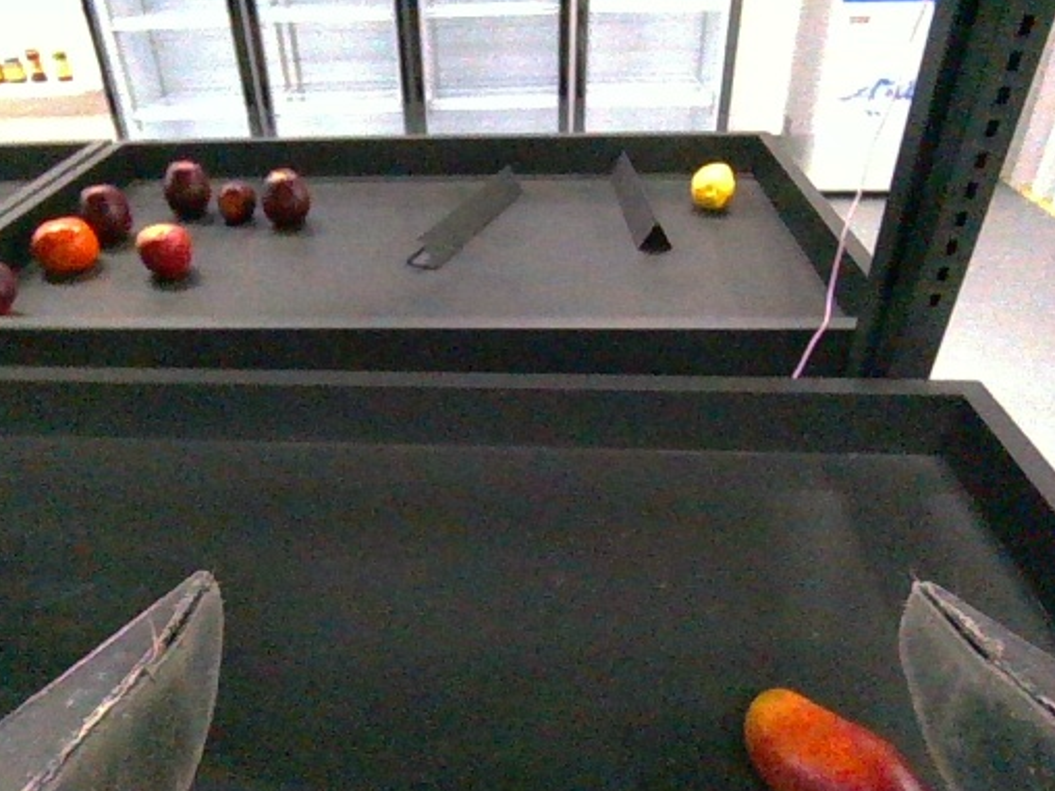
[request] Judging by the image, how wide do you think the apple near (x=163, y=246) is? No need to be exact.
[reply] 7 cm.
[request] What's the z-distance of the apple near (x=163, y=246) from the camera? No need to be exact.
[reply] 114 cm.
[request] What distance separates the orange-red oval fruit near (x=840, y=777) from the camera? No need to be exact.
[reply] 47 cm.
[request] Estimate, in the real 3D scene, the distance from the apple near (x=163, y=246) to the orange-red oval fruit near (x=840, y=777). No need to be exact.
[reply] 104 cm.
